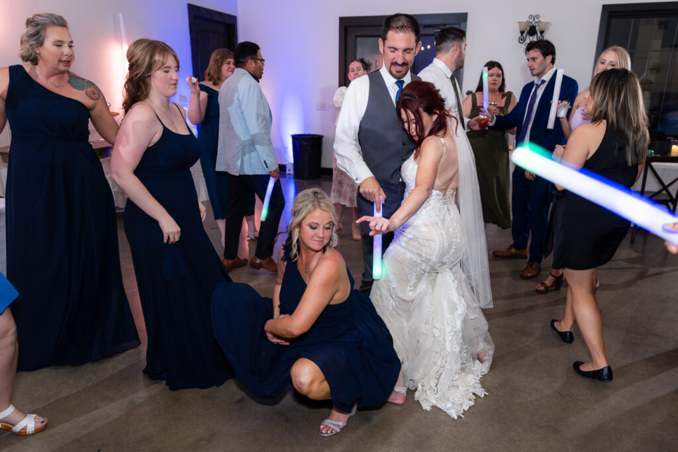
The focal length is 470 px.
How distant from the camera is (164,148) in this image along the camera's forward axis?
2.08 m

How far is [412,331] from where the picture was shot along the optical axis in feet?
7.54

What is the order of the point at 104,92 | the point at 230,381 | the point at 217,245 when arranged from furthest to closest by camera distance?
the point at 104,92
the point at 217,245
the point at 230,381

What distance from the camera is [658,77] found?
20.4 ft

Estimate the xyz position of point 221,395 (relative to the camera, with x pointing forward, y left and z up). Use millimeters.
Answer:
(2312, 576, -831)

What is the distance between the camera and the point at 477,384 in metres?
2.33

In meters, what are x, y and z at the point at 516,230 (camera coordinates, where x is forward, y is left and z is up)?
(4.11, -1.55, -0.04)

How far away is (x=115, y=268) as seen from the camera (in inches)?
103

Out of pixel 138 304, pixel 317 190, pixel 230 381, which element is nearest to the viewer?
pixel 317 190

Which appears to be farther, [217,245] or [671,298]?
[217,245]

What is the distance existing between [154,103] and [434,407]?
1.89 m

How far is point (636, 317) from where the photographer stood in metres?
3.14

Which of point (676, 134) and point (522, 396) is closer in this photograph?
point (522, 396)

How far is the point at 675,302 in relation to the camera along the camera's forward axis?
3.37m

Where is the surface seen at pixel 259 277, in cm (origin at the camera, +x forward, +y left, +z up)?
(374, 63, -41)

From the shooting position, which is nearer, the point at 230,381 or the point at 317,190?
the point at 317,190

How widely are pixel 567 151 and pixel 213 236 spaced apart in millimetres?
3467

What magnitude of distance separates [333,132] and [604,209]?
18.7 ft

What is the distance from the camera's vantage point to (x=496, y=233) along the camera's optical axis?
16.4 ft

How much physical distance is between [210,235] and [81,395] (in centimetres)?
259

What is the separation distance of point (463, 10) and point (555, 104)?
13.2 ft

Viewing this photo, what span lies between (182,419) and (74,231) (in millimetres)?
1099

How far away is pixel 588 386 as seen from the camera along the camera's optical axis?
7.83 feet
